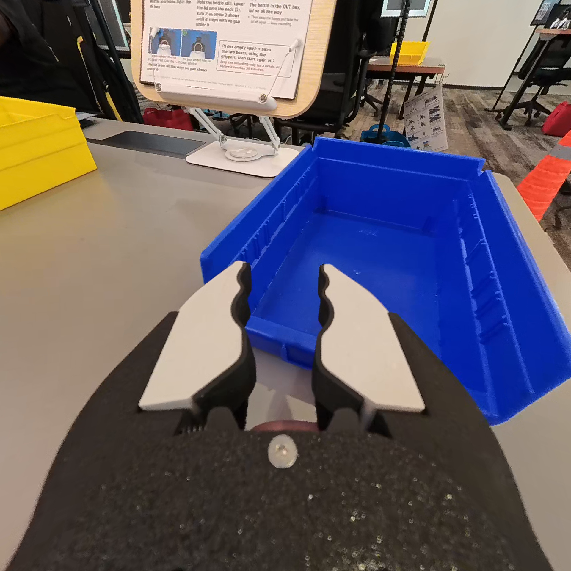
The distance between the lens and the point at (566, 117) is 2719 millimetres.
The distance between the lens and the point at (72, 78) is 1040 millimetres.
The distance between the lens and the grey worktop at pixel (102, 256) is 313 millimetres.
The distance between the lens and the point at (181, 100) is 413 millimetres.
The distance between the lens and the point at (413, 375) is 69 millimetres.
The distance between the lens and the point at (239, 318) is 97 millimetres.
